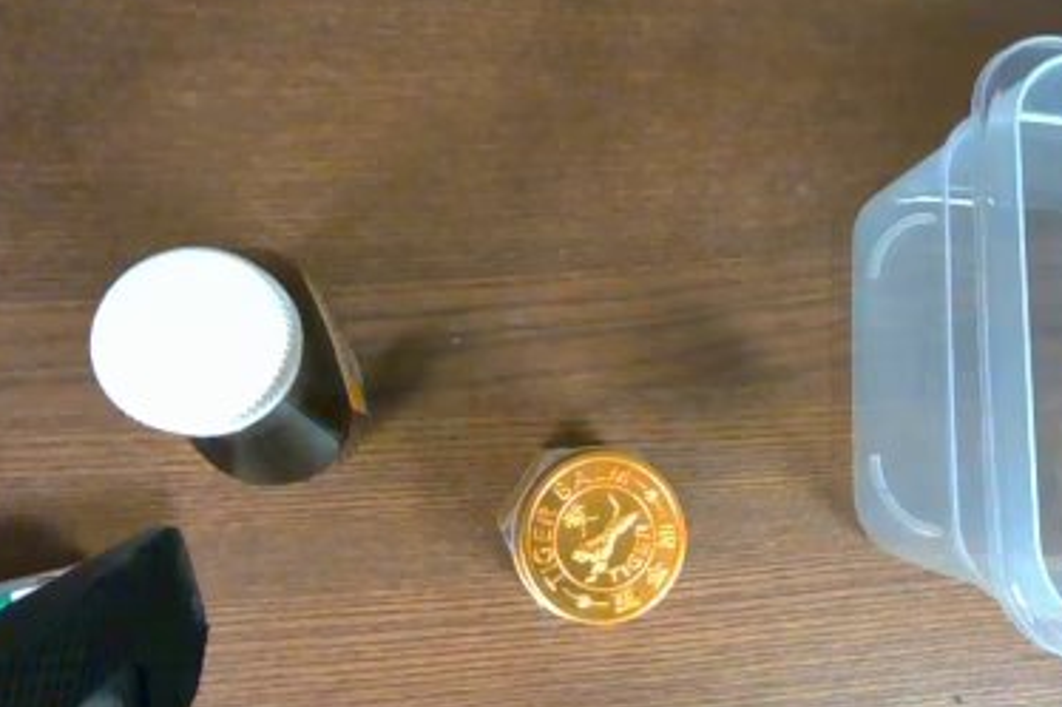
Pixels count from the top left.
Q1. Suppose a fan blew on the white cap at pixel (200,330) from the side that faces away from the centre of the picture. Which way would it get pushed, left or right?
A1. right

Q2. To protect a centred gripper from the white cap at pixel (200,330), on which side should a bumper pad go, left or right?
A2. left

